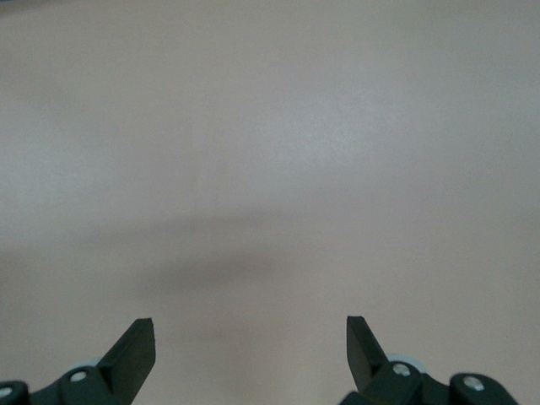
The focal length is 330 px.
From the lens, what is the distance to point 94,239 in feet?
2.077

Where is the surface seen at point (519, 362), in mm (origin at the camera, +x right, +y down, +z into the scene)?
(489, 314, 640)

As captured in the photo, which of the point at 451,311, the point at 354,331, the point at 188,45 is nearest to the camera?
the point at 354,331

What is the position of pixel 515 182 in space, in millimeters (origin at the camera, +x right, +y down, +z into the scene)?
(453, -39, 601)

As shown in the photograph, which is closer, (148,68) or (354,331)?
(354,331)

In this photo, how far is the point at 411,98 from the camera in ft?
1.931

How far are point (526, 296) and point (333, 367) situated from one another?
0.399 meters

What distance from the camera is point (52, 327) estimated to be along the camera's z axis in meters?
0.655

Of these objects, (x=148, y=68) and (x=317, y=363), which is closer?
(x=148, y=68)

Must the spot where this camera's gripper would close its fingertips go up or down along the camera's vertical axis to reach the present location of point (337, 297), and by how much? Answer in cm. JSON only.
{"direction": "down", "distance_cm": 12.3}

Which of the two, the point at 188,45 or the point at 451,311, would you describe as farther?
the point at 451,311

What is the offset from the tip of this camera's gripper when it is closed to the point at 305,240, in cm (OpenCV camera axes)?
(7.5, 0.9, 46.0)

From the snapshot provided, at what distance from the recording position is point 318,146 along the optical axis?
0.604 metres

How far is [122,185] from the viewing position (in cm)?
62.0

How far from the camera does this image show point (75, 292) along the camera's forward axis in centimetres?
64.6

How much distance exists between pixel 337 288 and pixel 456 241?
0.244 meters

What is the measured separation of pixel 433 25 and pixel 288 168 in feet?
1.176

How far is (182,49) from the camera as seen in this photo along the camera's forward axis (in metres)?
0.590

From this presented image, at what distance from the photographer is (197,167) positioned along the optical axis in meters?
0.613

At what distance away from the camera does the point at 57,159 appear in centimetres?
61.8

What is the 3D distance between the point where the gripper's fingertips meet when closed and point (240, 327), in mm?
521

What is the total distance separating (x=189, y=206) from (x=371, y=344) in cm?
53.9

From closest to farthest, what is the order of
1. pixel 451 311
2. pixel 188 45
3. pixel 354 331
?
1. pixel 354 331
2. pixel 188 45
3. pixel 451 311

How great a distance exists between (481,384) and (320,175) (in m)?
0.528

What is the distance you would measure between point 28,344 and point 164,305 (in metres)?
0.297

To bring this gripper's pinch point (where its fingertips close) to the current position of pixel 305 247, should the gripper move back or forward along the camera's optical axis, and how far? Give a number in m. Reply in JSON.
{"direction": "forward", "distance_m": 0.462}

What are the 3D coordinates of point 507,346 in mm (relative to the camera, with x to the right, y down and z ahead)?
(464, 281, 637)
